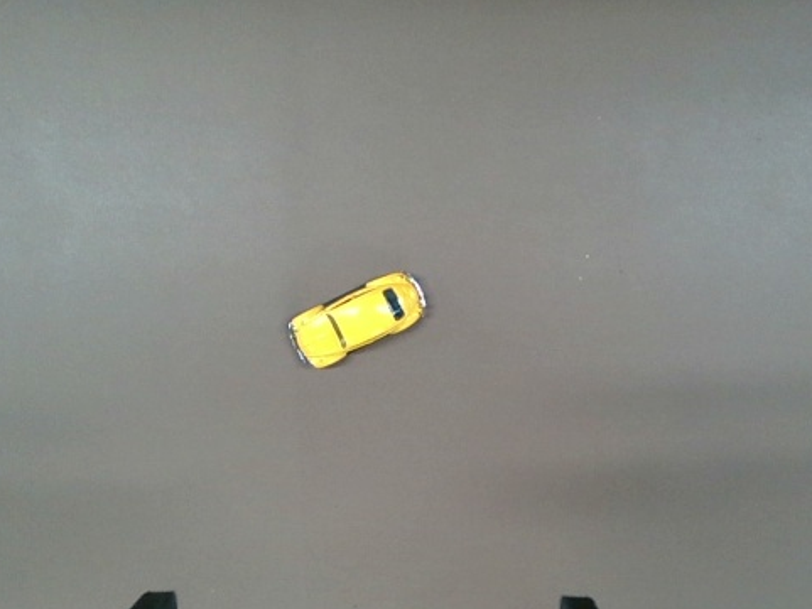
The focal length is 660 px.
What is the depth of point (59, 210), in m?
0.532
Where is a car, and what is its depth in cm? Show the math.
Location: (377, 311)
Edge pixels: (296, 348), (421, 289)
Size in pixels = √((421 − 296)² + (348 − 289)²) = 138 px
Real size ≈ 11.2 cm
Depth = focal length × real size / size in pixels = 660 × 11.2 / 138 = 53.6 cm
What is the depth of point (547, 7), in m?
0.508
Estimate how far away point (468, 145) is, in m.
0.525
